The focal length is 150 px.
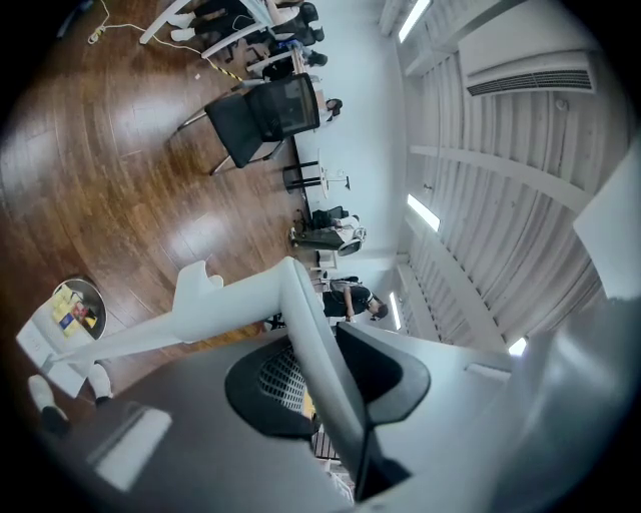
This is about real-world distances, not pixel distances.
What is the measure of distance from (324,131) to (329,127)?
135 mm

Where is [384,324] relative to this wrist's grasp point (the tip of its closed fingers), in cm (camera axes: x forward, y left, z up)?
(395.8, -184.4, -208.6)

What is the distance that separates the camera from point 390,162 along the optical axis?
2944 mm

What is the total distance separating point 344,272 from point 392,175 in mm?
3263

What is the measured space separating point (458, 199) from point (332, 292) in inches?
94.82

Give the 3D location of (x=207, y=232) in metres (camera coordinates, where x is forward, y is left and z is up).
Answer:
(1.038, 0.906, 0.154)

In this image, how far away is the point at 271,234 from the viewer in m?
2.086

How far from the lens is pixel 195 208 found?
91.9 centimetres

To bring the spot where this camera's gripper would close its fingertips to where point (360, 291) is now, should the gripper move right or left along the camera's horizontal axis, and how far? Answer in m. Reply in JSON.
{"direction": "right", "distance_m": 0.458}

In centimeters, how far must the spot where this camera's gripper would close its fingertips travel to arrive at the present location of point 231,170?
171.6

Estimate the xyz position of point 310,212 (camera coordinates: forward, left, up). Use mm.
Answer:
(3934, 283, 1045)

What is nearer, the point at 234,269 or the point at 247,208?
the point at 234,269

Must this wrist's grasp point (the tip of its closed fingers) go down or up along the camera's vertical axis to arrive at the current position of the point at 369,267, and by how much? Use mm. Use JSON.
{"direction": "down", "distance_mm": 436}

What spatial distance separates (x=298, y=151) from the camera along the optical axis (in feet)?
9.871

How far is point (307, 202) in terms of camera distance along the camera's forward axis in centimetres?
375.2

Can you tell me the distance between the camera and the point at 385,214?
3746mm

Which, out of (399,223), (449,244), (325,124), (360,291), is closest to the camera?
(360,291)

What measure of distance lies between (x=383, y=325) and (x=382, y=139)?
4.796 m

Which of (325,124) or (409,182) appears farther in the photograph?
(409,182)

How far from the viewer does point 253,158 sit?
1644 mm

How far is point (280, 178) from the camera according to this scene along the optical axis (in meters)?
2.403

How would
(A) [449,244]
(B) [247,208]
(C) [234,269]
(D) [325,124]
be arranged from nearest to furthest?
1. (C) [234,269]
2. (B) [247,208]
3. (A) [449,244]
4. (D) [325,124]

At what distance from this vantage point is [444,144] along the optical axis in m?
1.788

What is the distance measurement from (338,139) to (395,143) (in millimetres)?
1241

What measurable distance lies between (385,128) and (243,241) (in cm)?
343.3

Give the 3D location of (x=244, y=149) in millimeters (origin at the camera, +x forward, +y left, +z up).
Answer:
(886, 543, 727)
